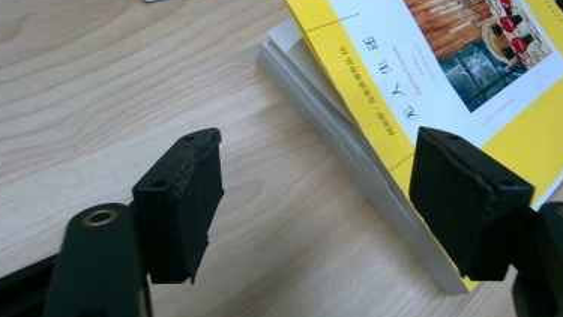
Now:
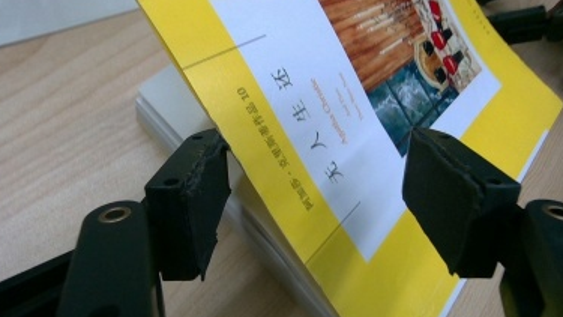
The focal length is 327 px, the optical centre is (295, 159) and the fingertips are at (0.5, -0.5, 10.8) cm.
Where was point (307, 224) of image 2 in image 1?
[389, 145]
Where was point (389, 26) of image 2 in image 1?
[458, 11]
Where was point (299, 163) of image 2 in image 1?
[383, 102]
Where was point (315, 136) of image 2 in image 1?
[395, 86]
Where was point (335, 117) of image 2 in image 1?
[411, 75]
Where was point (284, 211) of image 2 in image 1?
[372, 132]
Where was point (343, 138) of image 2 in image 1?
[417, 91]
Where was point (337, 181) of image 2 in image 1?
[413, 120]
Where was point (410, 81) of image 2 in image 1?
[478, 55]
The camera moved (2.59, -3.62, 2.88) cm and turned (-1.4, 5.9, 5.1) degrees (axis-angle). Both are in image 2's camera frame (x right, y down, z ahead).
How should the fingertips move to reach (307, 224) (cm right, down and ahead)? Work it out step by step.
Match in image 1: (389, 145)
Lens distortion: small
Corrected for the turn = (389, 145) rotated by (1.4, -5.9, -5.1) degrees = (352, 131)
Parallax in y = 131 - 224 = -93 px
Pixels from centre = 131 - 159 = -28 px
Depth = (focal length * move down - pixels from centre * move ahead) / parallax = (327 * (-3.62) - (-28) * 2.88) / (-93) = (-1183.74 - (-80.64)) / (-93) = -1103.1 / (-93) = 11.9 cm
Right of the camera = (x - centre x) * depth / focal length = (307 - 295) * 11.9 / 327 = 0.4 cm
Down from the camera = (y - centre y) * depth / focal length = (224 - 159) * 11.9 / 327 = 2.4 cm
From the fingertips = (right, down, depth) - fingertips = (0.4, 2.4, 11.9) - (0.5, -0.5, 10.8) = (-0.1, 2.9, 1.1) cm
Would closing now pinch that exact spot? no
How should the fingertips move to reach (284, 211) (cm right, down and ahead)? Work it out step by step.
Match in image 1: (372, 132)
Lens distortion: small
Corrected for the turn = (372, 132) rotated by (1.4, -5.9, -5.1) degrees = (334, 119)
Parallax in y = 119 - 211 = -92 px
Pixels from centre = 119 - 159 = -40 px
Depth = (focal length * move down - pixels from centre * move ahead) / parallax = (327 * (-3.62) - (-40) * 2.88) / (-92) = (-1183.74 - (-115.2)) / (-92) = -1068.54 / (-92) = 11.6 cm
Right of the camera = (x - centre x) * depth / focal length = (284 - 295) * 11.6 / 327 = -0.4 cm
Down from the camera = (y - centre y) * depth / focal length = (211 - 159) * 11.6 / 327 = 1.8 cm
From the fingertips = (right, down, depth) - fingertips = (-0.4, 1.8, 11.6) - (0.5, -0.5, 10.8) = (-0.9, 2.3, 0.8) cm
Would closing now pinch that exact spot? no
